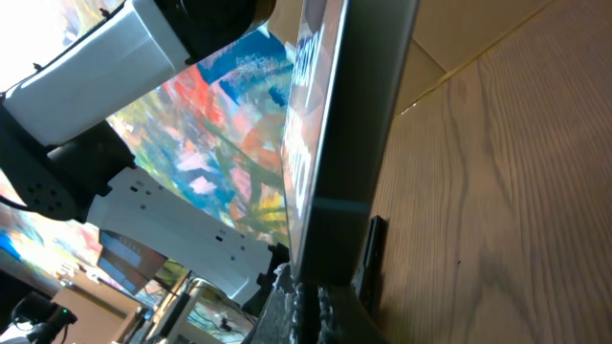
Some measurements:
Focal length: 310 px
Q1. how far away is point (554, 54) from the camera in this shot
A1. About 450 mm.

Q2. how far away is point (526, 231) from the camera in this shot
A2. About 317 mm.

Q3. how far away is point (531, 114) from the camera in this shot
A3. About 414 mm.

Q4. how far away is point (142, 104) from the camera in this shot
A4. About 1102 mm.

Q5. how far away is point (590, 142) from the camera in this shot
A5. About 319 mm.

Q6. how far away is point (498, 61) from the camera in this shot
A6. About 564 mm.

